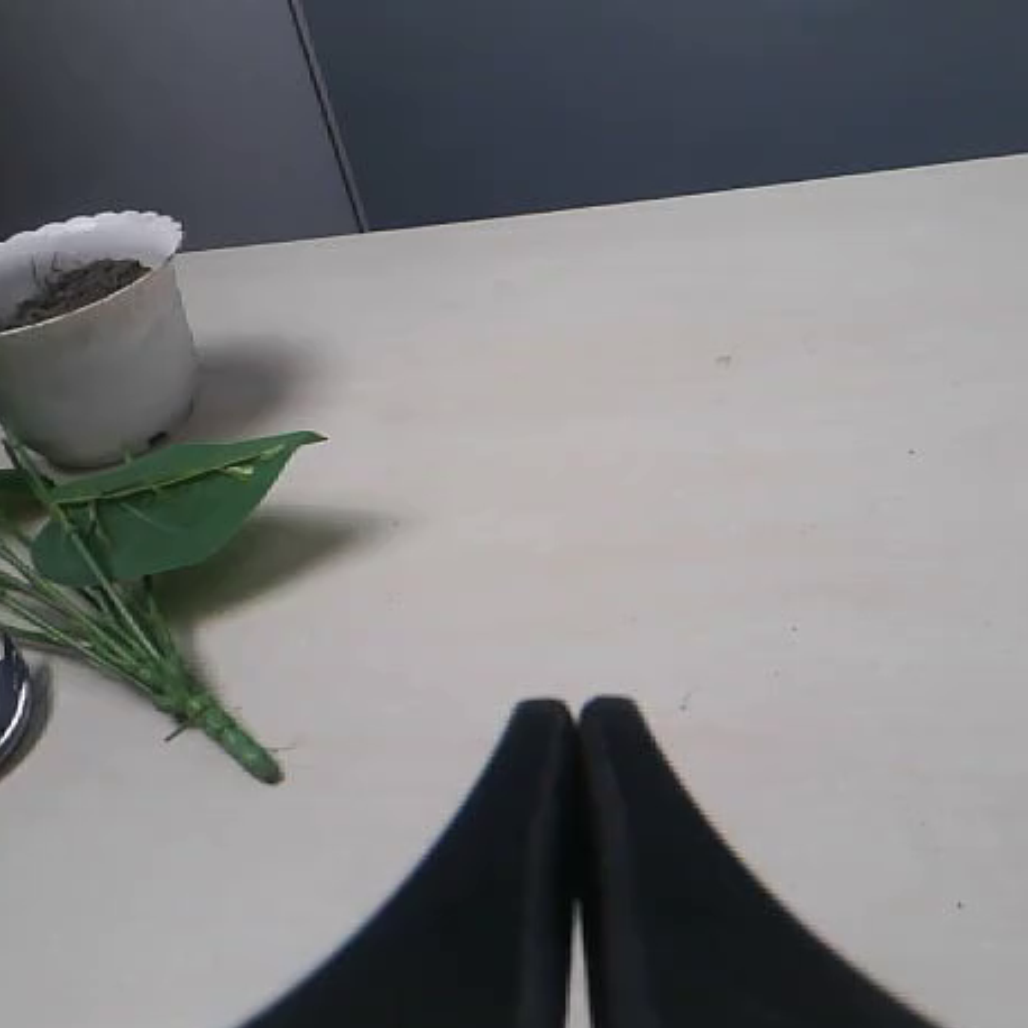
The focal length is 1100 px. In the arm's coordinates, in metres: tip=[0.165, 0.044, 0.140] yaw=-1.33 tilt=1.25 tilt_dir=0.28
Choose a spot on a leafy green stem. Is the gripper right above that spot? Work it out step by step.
Leafy green stem: at (129, 564)
Going straight down, the gripper lands: below the image
Gap right in the image ~ -0.180 m
Gap up in the image ~ 0.223 m
Image right, in the arm's axes = (cos(yaw), sin(yaw)) = (cos(-1.33), sin(-1.33)) = (0.238, -0.971)
Image up, in the arm's axes = (-sin(yaw), cos(yaw)) = (0.971, 0.238)
Move = gap right * image right + gap up * image up = -0.180 * (0.238, -0.971) + 0.223 * (0.971, 0.238) = (0.174, 0.228) m
Goal = tip + move = (0.165, 0.044) + (0.174, 0.228) = (0.339, 0.272) m
Distance to move = sqrt(0.174**2 + 0.228**2) = 0.287 m
Lined up (within 0.02 m)? 0.287 >= 0.02, so no
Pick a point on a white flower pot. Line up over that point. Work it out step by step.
White flower pot: at (63, 337)
Going straight down, the gripper lands: below the image
Gap right in the image ~ -0.229 m
Gap up in the image ~ 0.334 m
Image right, in the arm's axes = (cos(yaw), sin(yaw)) = (cos(-1.33), sin(-1.33)) = (0.238, -0.971)
Image up, in the arm's axes = (-sin(yaw), cos(yaw)) = (0.971, 0.238)
Move = gap right * image right + gap up * image up = -0.229 * (0.238, -0.971) + 0.334 * (0.971, 0.238) = (0.270, 0.302) m
Goal = tip + move = (0.165, 0.044) + (0.270, 0.302) = (0.435, 0.346) m
Distance to move = sqrt(0.270**2 + 0.302**2) = 0.405 m
Already lined up (within 0.02 m)? 0.405 >= 0.02, so no
